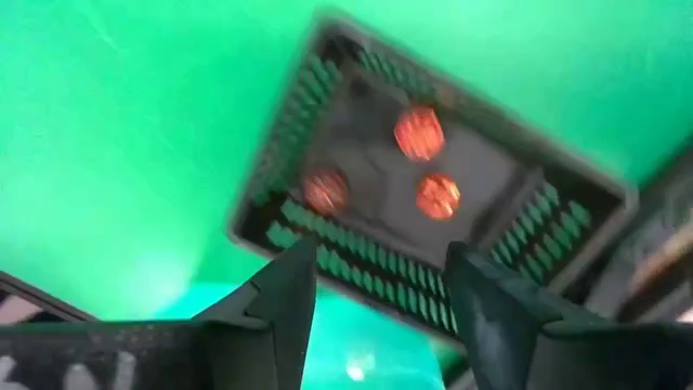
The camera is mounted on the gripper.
The distance from the camera to the surface at (368,244) is 21 centimetres.
Weighing the surface at (224,247) against the surface at (537,98) for camera distance, the nearer is the surface at (537,98).
From the lens, the surface at (192,34) is about 20 centimetres away.
The surface at (192,34) lies at a distance from the surface at (368,244) of about 16 centimetres.
The range from the camera to the surface at (191,82) is 21 centimetres.
